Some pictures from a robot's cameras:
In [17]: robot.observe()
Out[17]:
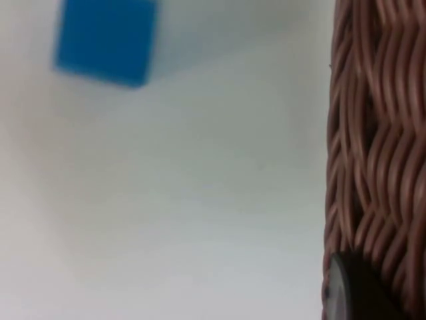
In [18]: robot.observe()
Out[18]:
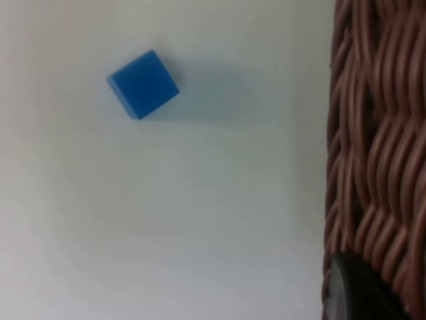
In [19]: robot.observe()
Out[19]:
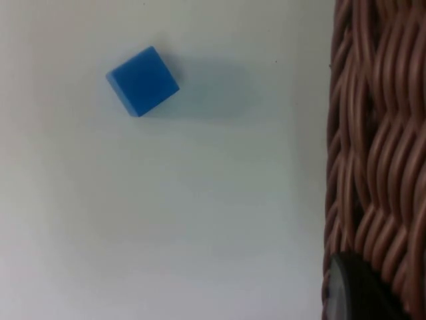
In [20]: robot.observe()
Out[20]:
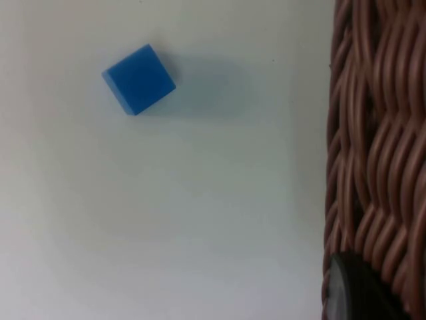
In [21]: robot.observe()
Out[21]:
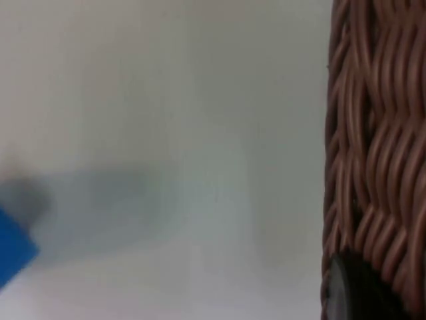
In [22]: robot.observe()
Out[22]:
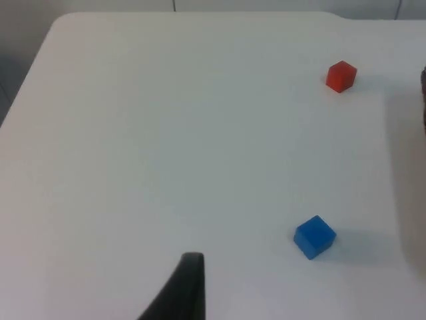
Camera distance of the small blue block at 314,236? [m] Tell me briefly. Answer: The range from the camera to the small blue block at 314,236 is 0.416 meters.
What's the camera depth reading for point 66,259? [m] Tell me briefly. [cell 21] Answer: Point 66,259 lies at roughly 0.189 meters from the camera.
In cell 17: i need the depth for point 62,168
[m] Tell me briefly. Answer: From the lens, point 62,168 is about 0.271 meters away.
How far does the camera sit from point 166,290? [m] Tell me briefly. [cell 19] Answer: The range from the camera to point 166,290 is 0.286 meters.
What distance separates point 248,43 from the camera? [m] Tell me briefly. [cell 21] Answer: The estimated depth of point 248,43 from the camera is 0.231 meters.
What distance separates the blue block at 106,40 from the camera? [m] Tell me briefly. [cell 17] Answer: The blue block at 106,40 has a depth from the camera of 0.258 meters.
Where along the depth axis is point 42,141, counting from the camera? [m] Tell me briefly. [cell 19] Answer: From where the picture was taken, point 42,141 is about 0.249 meters away.
